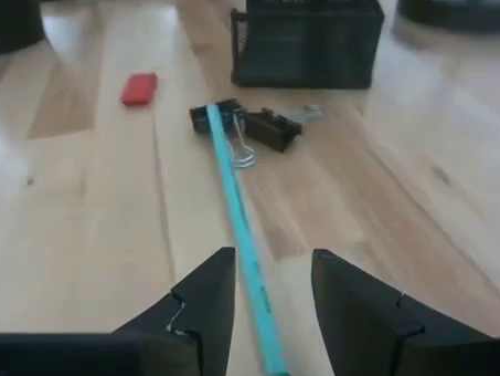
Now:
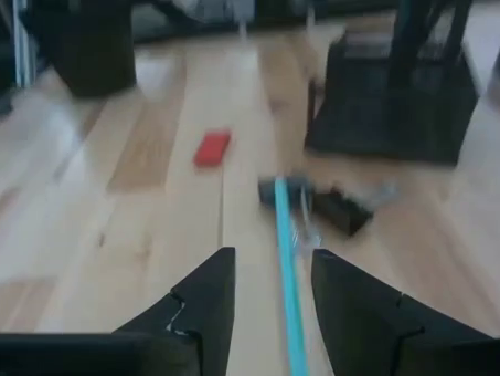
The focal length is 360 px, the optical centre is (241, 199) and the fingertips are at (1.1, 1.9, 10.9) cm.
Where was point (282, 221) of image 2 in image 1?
[218, 141]
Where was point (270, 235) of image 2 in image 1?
[207, 156]
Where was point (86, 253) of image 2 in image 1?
[13, 196]
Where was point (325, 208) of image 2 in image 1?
[256, 129]
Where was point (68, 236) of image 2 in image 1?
out of view
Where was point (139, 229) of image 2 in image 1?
[72, 166]
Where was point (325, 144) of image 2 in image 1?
[250, 76]
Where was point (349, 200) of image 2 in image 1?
[279, 118]
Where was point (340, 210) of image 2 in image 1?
[272, 127]
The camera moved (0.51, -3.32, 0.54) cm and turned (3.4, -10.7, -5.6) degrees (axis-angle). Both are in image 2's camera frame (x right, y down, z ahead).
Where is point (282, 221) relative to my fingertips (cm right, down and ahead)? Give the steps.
Match in image 1: (218, 141)
Lens distortion: small
Without the rotation = (218, 141) rotated by (-3.4, 10.7, 5.6) degrees = (290, 164)
Shift in y = 164 - 221 = -57 px
Pixels from centre = 164 - 199 = -35 px
Depth = (focal length * move down - pixels from centre * move ahead) / shift = (360 * (-3.32) - (-35) * 0.54) / (-57) = (-1195.2 - (-18.9)) / (-57) = -1176.3 / (-57) = 20.6 cm
Right of the camera = (x - centre x) * depth / focal length = (282 - 241) * 20.6 / 360 = 2.3 cm
Down from the camera = (y - centre y) * depth / focal length = (221 - 199) * 20.6 / 360 = 1.3 cm
Offset = (right, down, depth) - fingertips = (2.3, 1.3, 20.6) - (1.1, 1.9, 10.9) = (1.2, -0.6, 9.7) cm
If I closed now, would that point be between the fingertips? no
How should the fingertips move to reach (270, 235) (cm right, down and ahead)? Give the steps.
Match in image 1: (207, 156)
Lens distortion: small
Without the rotation = (207, 156) rotated by (-3.4, 10.7, 5.6) degrees = (278, 178)
Shift in y = 178 - 235 = -57 px
Pixels from centre = 178 - 199 = -21 px
Depth = (focal length * move down - pixels from centre * move ahead) / shift = (360 * (-3.32) - (-21) * 0.54) / (-57) = (-1195.2 - (-11.34)) / (-57) = -1183.86 / (-57) = 20.8 cm
Right of the camera = (x - centre x) * depth / focal length = (270 - 241) * 20.8 / 360 = 1.7 cm
Down from the camera = (y - centre y) * depth / focal length = (235 - 199) * 20.8 / 360 = 2.1 cm
Offset = (right, down, depth) - fingertips = (1.7, 2.1, 20.8) - (1.1, 1.9, 10.9) = (0.6, 0.2, 9.9) cm
If I closed now, would that point be between the fingertips? no
